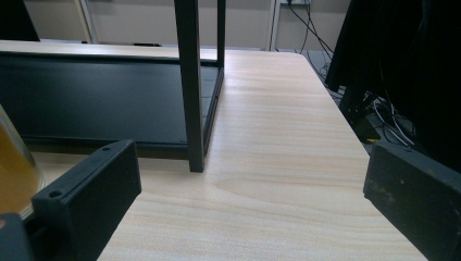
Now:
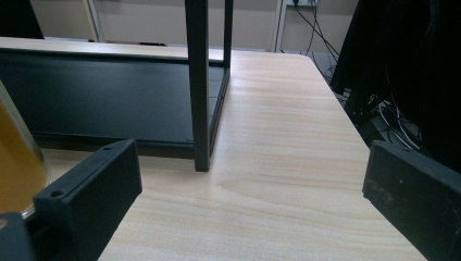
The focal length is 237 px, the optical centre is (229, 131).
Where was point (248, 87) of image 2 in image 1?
[243, 86]
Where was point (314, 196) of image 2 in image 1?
[309, 194]
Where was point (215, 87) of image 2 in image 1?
[209, 87]
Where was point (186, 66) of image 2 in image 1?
[178, 66]
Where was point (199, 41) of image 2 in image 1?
[190, 41]
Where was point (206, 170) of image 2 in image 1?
[200, 170]
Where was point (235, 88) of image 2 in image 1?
[229, 88]
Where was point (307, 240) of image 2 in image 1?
[302, 239]
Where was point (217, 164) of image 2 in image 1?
[212, 164]
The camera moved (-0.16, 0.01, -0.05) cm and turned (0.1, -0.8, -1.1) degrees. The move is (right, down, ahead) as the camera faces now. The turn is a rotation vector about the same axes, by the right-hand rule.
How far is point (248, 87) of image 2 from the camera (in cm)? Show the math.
Same point in image 1: (243, 86)
Lens distortion: small
With the camera's turn undone = (243, 86) rotated by (-0.1, 0.8, 1.1) degrees = (247, 87)
Disparity in x = 247 - 248 = -1 px, too small to triangulate
Depth ~ 24.8 cm
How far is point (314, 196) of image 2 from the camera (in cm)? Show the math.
Same point in image 1: (309, 194)
Lens distortion: small
With the camera's turn undone = (309, 194) rotated by (-0.1, 0.8, 1.1) degrees = (312, 196)
Disparity in x = 312 - 314 = -2 px, too small to triangulate
Depth ~ 13.0 cm
